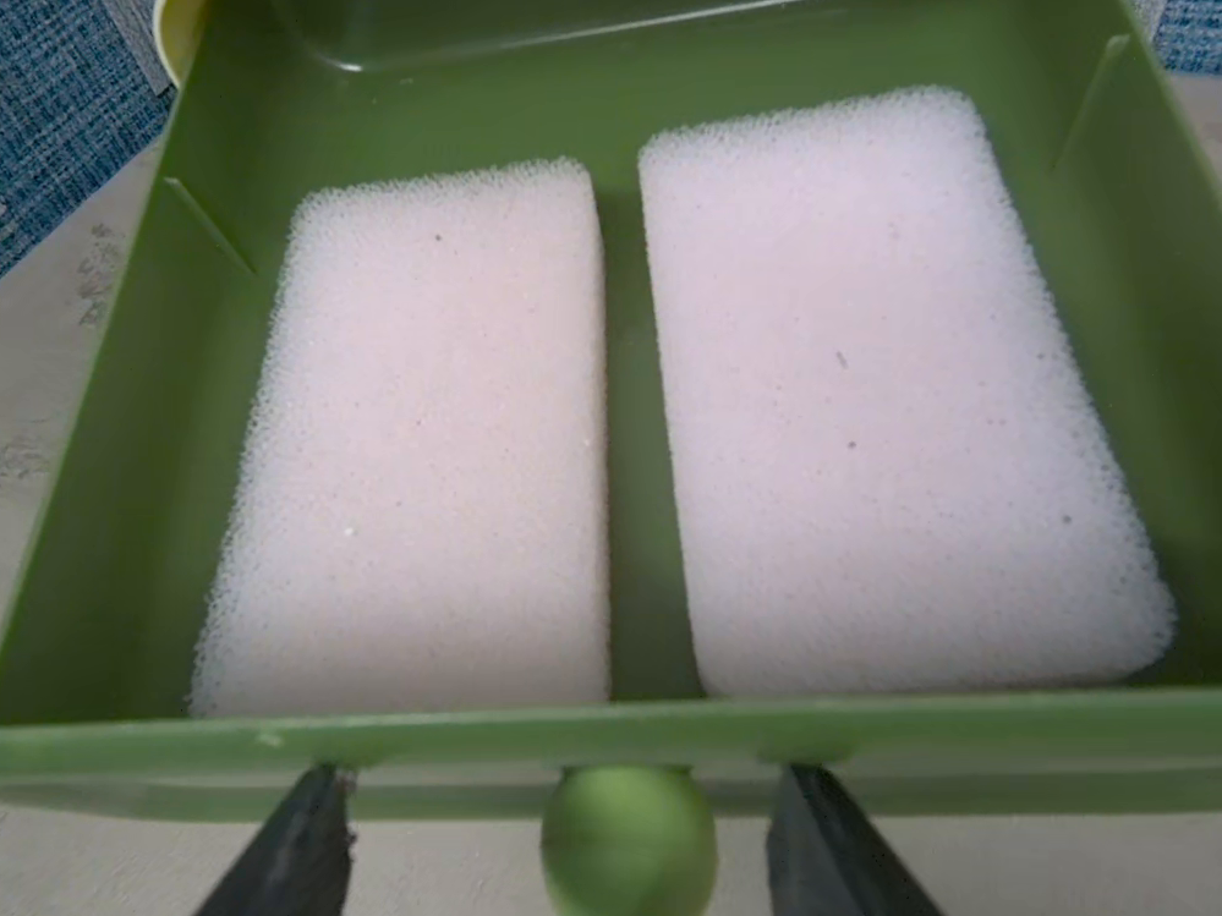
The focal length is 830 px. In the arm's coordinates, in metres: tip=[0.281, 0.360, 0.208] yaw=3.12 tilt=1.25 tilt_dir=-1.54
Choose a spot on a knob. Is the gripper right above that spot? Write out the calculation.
Knob: pixel (628, 862)
Spot straight below the gripper: (578, 853)
Offset right in the picture ≈ 0.006 m
Offset up in the picture ≈ -0.001 m
Picture right, in the arm's axes = (cos(yaw), sin(yaw)) = (cos(3.12), sin(3.12)) = (-1.000, 0.022)
Picture up, in the arm's axes = (-sin(yaw), cos(yaw)) = (-0.022, -1.000)
Move = offset right · picture right + offset up · picture up = 0.006 · (-1.000, 0.022) + (-0.001) · (-0.022, -1.000) = (-0.006, 0.001) m
Target = tip + move = (0.281, 0.360) + (-0.006, 0.001) = (0.275, 0.361) m
Distance to move = √((-0.006)² + 0.001²) = 0.006 m
Lined up (within 0.02 m)? 0.006 < 0.02, so yes
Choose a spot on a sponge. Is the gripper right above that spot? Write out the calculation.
Sponge: pixel (421, 450)
Spot straight below the gripper: (578, 853)
Offset right in the picture ≈ -0.033 m
Offset up in the picture ≈ 0.072 m
Picture right, in the arm's axes = (cos(yaw), sin(yaw)) = (cos(3.12), sin(3.12)) = (-1.000, 0.022)
Picture up, in the arm's axes = (-sin(yaw), cos(yaw)) = (-0.022, -1.000)
Move = offset right · picture right + offset up · picture up = -0.033 · (-1.000, 0.022) + 0.072 · (-0.022, -1.000) = (0.031, -0.073) m
Target = tip + move = (0.281, 0.360) + (0.031, -0.073) = (0.312, 0.287) m
Distance to move = √(0.031² + (-0.073)²) = 0.079 m
Lined up (within 0.02 m)? 0.079 ≥ 0.02, so no
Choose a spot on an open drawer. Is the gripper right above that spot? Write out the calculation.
Open drawer: pixel (118, 450)
Spot straight below the gripper: (578, 853)
Offset right in the picture ≈ -0.087 m
Offset up in the picture ≈ 0.067 m
Picture right, in the arm's axes = (cos(yaw), sin(yaw)) = (cos(3.12), sin(3.12)) = (-1.000, 0.022)
Picture up, in the arm's axes = (-sin(yaw), cos(yaw)) = (-0.022, -1.000)
Move = offset right · picture right + offset up · picture up = -0.087 · (-1.000, 0.022) + 0.067 · (-0.022, -1.000) = (0.086, -0.069) m
Target = tip + move = (0.281, 0.360) + (0.086, -0.069) = (0.367, 0.291) m
Distance to move = √(0.086² + (-0.069)²) = 0.110 m
Lined up (within 0.02 m)? 0.110 ≥ 0.02, so no
